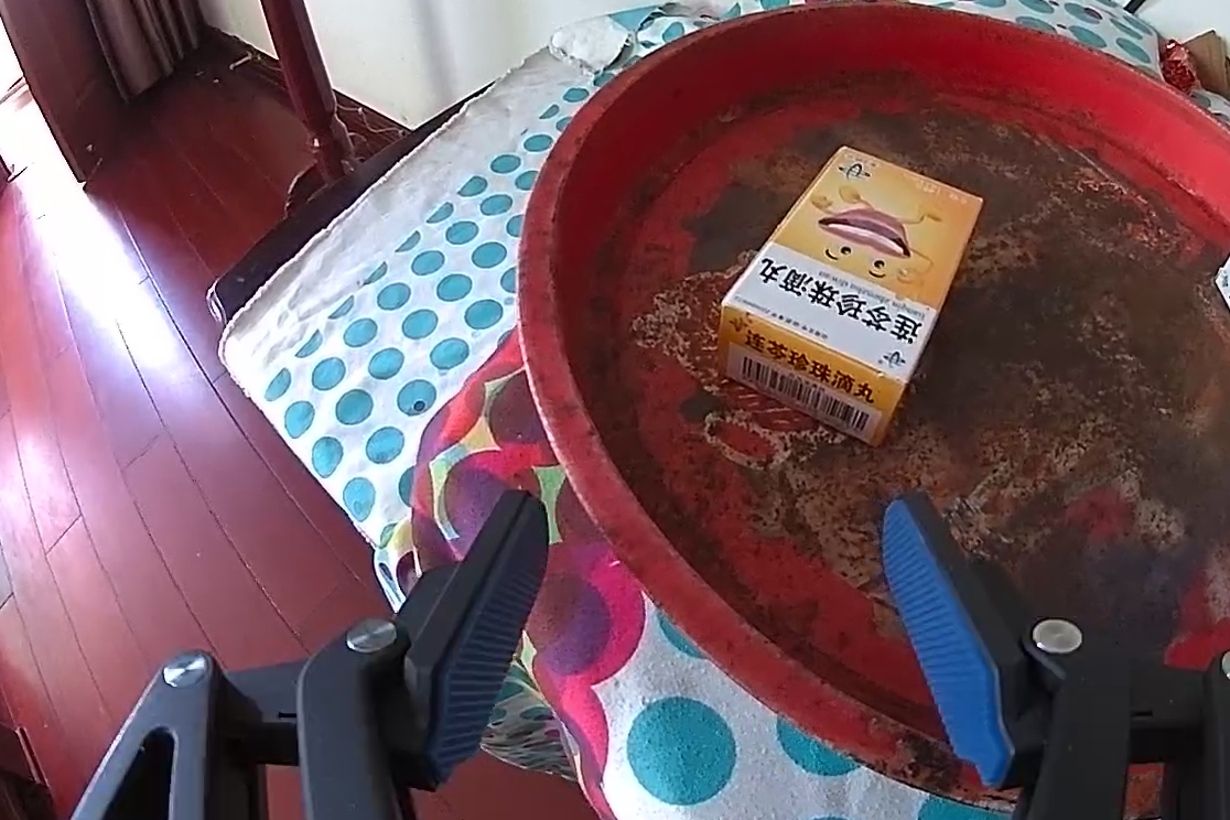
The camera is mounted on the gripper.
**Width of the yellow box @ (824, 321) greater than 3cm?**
Yes

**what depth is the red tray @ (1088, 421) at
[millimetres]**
About 186mm.

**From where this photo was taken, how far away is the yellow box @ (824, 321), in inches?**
That's 6.6in.

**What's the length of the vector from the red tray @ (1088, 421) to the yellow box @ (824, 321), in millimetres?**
Looks like 96mm.

